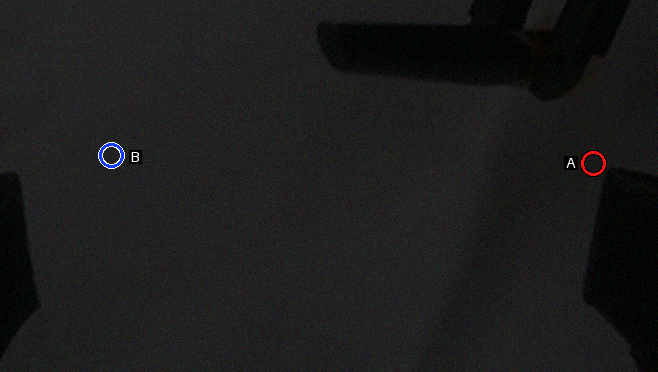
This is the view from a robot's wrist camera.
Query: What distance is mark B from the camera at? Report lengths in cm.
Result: 25.6 centimetres.
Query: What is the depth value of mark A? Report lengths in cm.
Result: 27.9 centimetres.
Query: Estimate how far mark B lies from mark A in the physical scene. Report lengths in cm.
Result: 21.3 centimetres.
